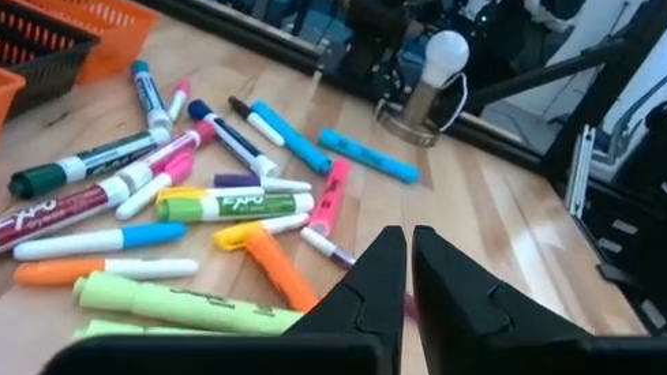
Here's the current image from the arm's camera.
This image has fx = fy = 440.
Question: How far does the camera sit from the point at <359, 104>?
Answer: The z-distance from the camera to the point at <359, 104> is 65.7 cm.

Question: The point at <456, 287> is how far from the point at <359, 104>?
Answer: The direct distance between the point at <359, 104> and the point at <456, 287> works out to 60.1 cm.

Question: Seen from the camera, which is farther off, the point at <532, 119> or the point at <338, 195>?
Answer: In this photo, of the point at <532, 119> and the point at <338, 195>, the more distant one is the point at <532, 119>.

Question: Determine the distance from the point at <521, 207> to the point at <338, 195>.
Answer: Taking depth into account, the point at <521, 207> and the point at <338, 195> are 30.1 cm apart.

